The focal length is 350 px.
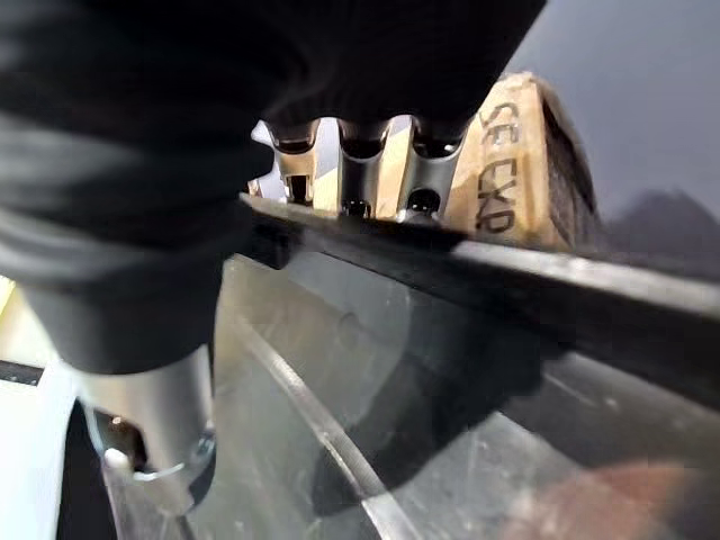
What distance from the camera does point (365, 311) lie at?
109 millimetres

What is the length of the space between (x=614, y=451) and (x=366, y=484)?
0.187 feet

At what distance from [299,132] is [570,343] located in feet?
0.334

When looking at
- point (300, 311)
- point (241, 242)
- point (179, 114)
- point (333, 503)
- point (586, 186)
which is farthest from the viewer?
point (586, 186)

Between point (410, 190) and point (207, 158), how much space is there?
0.274 feet

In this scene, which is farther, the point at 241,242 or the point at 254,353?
the point at 254,353

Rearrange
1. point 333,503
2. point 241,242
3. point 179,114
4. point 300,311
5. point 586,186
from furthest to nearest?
point 586,186
point 300,311
point 333,503
point 241,242
point 179,114

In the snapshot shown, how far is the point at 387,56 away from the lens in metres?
0.069

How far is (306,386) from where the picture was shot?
4.58 inches

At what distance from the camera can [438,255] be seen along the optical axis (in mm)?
78

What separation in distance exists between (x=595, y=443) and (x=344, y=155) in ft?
0.355

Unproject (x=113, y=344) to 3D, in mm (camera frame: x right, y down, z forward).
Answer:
(-43, 11, 67)

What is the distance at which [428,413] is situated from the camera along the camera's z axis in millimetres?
87

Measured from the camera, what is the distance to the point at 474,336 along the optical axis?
0.086 meters

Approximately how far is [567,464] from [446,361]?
0.031 meters

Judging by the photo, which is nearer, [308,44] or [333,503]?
[308,44]

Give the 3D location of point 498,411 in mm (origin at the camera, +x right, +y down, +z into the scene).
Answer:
(34, 27, 78)

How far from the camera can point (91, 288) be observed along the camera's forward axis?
0.191 feet

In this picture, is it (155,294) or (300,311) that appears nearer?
(155,294)

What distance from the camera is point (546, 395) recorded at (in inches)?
2.88

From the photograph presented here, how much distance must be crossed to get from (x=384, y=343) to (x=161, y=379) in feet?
0.185

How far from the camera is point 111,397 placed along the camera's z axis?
0.075 metres

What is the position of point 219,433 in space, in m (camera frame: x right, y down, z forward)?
(-0.046, 0.055, 0.134)
